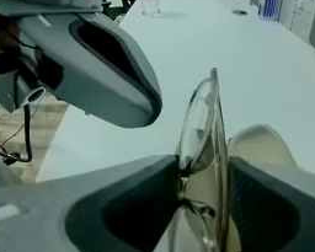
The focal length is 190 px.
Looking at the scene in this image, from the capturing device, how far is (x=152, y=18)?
64.4 centimetres

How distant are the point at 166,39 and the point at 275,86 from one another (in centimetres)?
33.5

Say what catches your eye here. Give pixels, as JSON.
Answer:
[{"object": "case", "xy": [267, 150]}, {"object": "glasses", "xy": [204, 221]}]

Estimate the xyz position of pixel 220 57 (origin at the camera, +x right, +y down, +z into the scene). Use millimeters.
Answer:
(154, -166, 417)

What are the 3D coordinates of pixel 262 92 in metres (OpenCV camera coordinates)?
(0.202, -0.056, 0.319)

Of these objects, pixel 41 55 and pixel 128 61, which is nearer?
pixel 41 55

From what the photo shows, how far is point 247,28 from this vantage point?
0.502 metres

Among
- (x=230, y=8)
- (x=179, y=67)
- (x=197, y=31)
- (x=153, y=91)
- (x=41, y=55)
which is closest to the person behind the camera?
(x=41, y=55)

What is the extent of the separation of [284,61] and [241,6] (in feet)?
1.536

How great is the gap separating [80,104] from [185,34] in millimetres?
498

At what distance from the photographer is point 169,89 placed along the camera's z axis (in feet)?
1.203

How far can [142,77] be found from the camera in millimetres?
121

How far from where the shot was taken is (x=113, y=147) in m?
0.299

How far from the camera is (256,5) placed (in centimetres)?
62.0

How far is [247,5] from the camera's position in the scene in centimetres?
65.1

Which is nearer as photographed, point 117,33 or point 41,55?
point 41,55

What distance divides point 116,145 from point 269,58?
0.397 meters

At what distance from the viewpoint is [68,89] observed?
10.4cm
